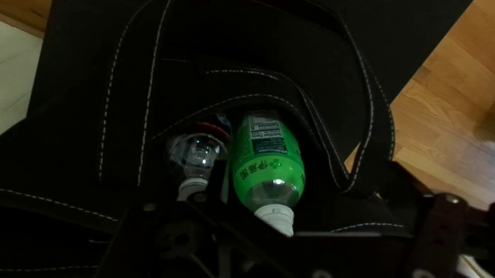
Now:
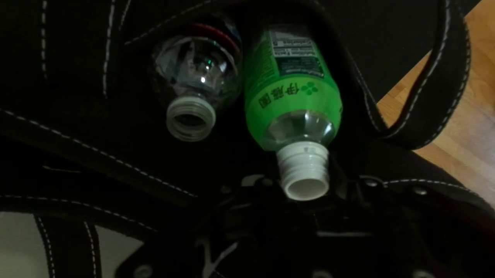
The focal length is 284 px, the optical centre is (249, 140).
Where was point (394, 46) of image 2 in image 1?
[360, 100]
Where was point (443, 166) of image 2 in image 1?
[438, 192]
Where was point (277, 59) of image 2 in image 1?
[252, 141]
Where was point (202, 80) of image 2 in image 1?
[204, 161]
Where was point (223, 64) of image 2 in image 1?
[217, 147]
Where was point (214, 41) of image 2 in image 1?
[209, 135]
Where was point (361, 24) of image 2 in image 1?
[330, 86]
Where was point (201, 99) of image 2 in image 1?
[202, 178]
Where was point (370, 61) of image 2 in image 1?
[342, 113]
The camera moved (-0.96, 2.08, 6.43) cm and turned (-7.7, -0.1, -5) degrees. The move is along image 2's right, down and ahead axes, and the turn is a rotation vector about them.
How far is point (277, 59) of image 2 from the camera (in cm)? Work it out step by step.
In image 1: (252, 141)
Lens distortion: small
With the camera's turn undone = (252, 141) rotated by (7.7, 0.1, 5) degrees = (254, 103)
Disparity in y = 103 - 59 = 44 px
Pixels from centre = 103 - 140 = -37 px
Depth = (focal length * move down - pixels from centre * move ahead) / disparity = (284 * 2.08 - (-37) * 6.43) / 44 = (590.72 - (-237.91)) / 44 = 828.63 / 44 = 18.8 cm
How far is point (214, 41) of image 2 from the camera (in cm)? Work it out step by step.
In image 1: (209, 135)
Lens distortion: small
With the camera's turn undone = (209, 135) rotated by (7.7, 0.1, 5) degrees = (211, 93)
Disparity in y = 93 - 41 = 52 px
Pixels from centre = 93 - 140 = -47 px
Depth = (focal length * move down - pixels from centre * move ahead) / disparity = (284 * 2.08 - (-47) * 6.43) / 52 = (590.72 - (-302.21)) / 52 = 892.93 / 52 = 17.2 cm
